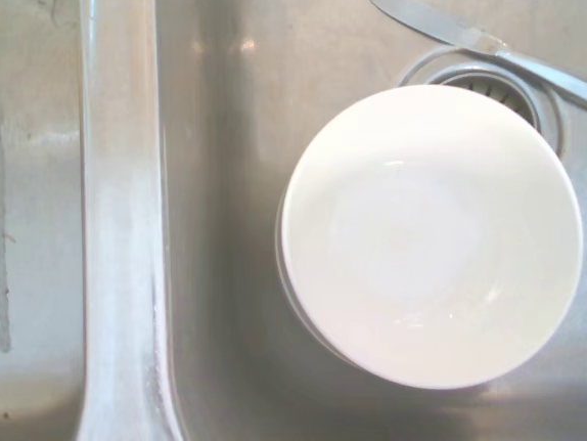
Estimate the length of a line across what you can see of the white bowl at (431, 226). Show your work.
True span ≈ 14.9 cm
Edges: (377, 374), (487, 98)
Span in pixels = √((487 − 377)² + (374 − 98)²) = 297 px
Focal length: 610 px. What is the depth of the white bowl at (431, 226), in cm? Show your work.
Depth = focal length × true span / span in pixels = 610 × 14.9 / 297 = 30.6 cm
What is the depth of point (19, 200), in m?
0.409
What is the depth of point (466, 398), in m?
0.399
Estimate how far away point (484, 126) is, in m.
0.315
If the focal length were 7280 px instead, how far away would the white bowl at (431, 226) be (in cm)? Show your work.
Depth = focal length × true span / span in pixels = 7280 × 14.9 / 297 = 365.2 cm
